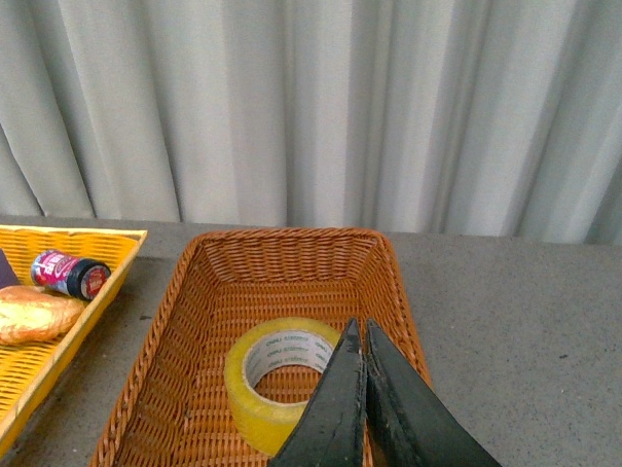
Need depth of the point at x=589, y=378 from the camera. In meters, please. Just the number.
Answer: 0.400
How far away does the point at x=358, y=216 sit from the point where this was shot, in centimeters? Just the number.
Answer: 65.2
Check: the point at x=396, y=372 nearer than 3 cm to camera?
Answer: no
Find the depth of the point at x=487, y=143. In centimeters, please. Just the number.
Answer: 58.1
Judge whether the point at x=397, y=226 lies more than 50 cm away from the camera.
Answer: yes
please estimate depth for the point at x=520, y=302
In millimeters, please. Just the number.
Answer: 495
